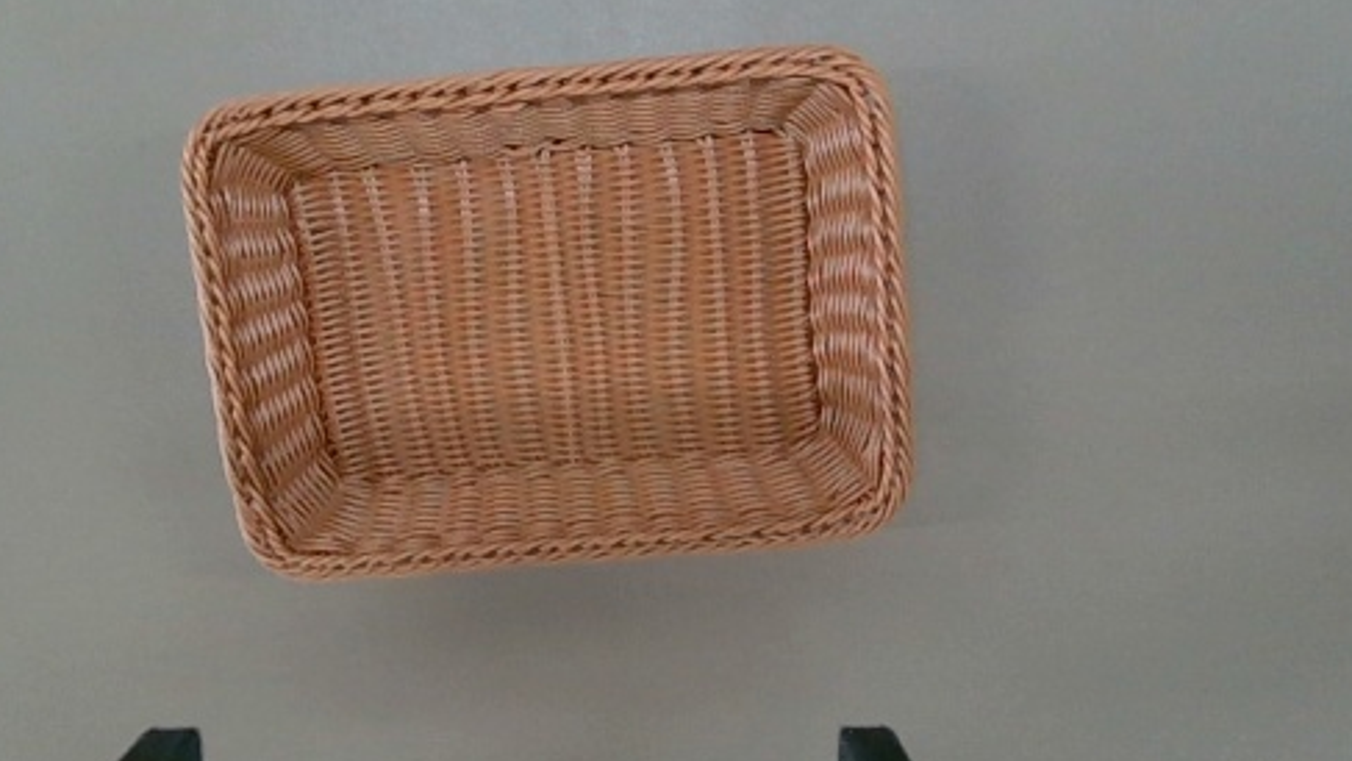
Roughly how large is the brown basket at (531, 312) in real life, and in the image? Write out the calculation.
Physical size ≈ 34.0 cm
Edges: (209, 346), (901, 285)
Size in pixels = √((901 − 209)² + (346 − 285)²) = 695 px
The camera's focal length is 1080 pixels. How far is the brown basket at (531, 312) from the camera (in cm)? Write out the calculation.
Depth = focal length × physical size ÷ size in pixels = 1080 × 34.0 ÷ 695 = 52.8 cm
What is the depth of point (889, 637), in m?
0.61
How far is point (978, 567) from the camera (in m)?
0.60
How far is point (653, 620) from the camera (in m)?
0.61
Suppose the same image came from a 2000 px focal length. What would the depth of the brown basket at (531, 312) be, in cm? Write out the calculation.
Depth = focal length × physical size ÷ size in pixels = 2000 × 34.0 ÷ 695 = 97.8 cm
